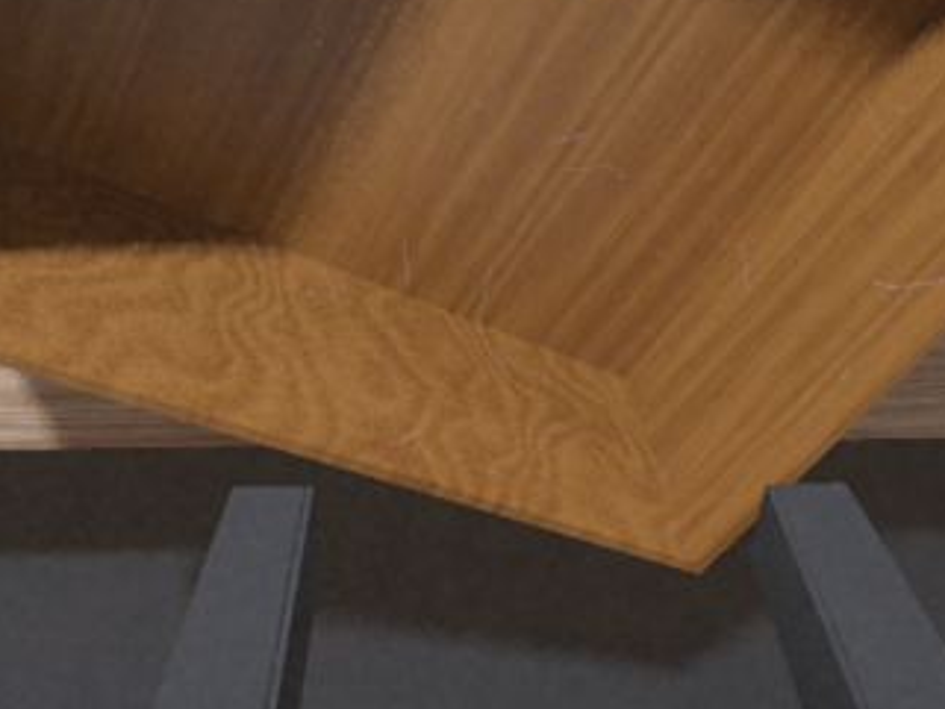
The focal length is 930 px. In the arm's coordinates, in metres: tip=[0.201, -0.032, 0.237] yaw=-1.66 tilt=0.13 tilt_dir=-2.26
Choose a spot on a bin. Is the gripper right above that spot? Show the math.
Bin: at (366, 51)
Going straight down, the gripper lands at: (420, 36)
Error right in the picture ≈ -0.014 m
Error up in the picture ≈ -0.003 m
Picture right, in the arm's axes = (cos(yaw), sin(yaw)) = (cos(-1.66), sin(-1.66)) = (-0.089, -0.996)
Picture up, in the arm's axes = (-sin(yaw), cos(yaw)) = (0.996, -0.089)
Move = error right * picture right + error up * picture up = -0.014 * (-0.089, -0.996) + (-0.003) * (0.996, -0.089) = (-0.002, 0.014) m
Goal = tip + move = (0.201, -0.032) + (-0.002, 0.014) = (0.199, -0.018) m
Distance to move = sqrt((-0.002)^2 + 0.014^2) = 0.014 m
Lined up (within 0.02 m)? 0.014 < 0.02, so yes
